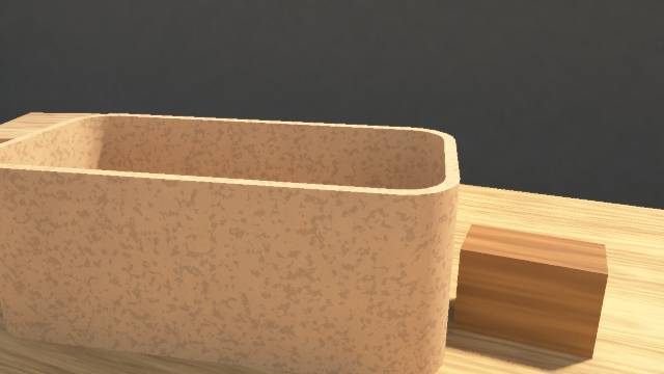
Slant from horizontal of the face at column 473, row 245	1 deg
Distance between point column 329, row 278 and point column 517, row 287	9.7 cm
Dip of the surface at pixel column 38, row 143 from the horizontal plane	90 deg
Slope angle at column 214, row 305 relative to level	90 deg
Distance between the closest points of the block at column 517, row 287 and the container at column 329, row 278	0.5 cm
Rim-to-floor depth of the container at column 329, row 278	8.3 cm
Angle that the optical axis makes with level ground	19 deg
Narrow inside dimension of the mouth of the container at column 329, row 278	10.4 cm
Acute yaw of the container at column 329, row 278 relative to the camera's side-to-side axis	10 deg
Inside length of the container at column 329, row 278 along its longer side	21.8 cm
